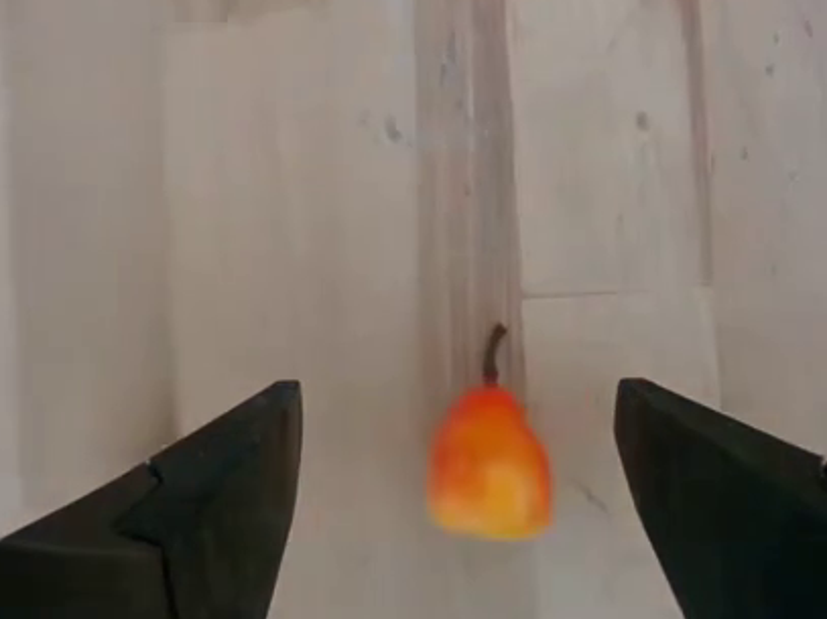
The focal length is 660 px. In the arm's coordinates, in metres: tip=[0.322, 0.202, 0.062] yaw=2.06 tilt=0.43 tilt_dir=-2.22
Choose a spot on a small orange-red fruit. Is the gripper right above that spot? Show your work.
Small orange-red fruit: pixel (486, 461)
Going straight down, the gripper lands at: (478, 375)
Error right in the image ≈ 0.003 m
Error up in the image ≈ -0.016 m
Image right, in the arm's axes = (cos(yaw), sin(yaw)) = (cos(2.06), sin(2.06)) = (-0.470, 0.883)
Image up, in the arm's axes = (-sin(yaw), cos(yaw)) = (-0.883, -0.470)
Move = error right × image right + error up × image up = 0.003 × (-0.470, 0.883) + (-0.016) × (-0.883, -0.470) = (0.013, 0.010) m
Target = tip + move = (0.322, 0.202) + (0.013, 0.010) = (0.335, 0.212) m
Distance to move = √(0.013² + 0.010²) = 0.016 m
Lined up (within 0.02 m)? 0.016 < 0.02, so yes
